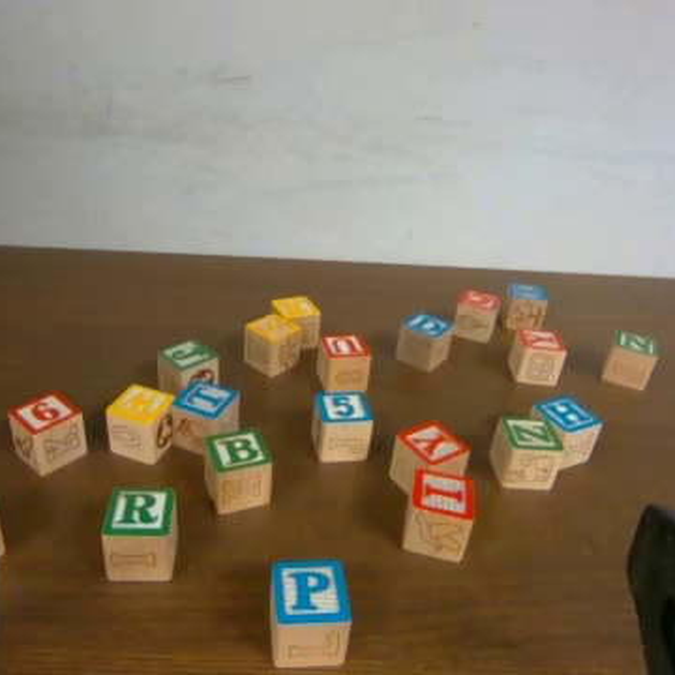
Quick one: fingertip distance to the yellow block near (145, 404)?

27.4 centimetres

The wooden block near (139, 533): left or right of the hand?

left

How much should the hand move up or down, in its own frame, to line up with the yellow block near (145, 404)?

down 11.9 centimetres

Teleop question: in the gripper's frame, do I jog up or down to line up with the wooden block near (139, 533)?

down

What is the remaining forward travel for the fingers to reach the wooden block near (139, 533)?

13.6 centimetres

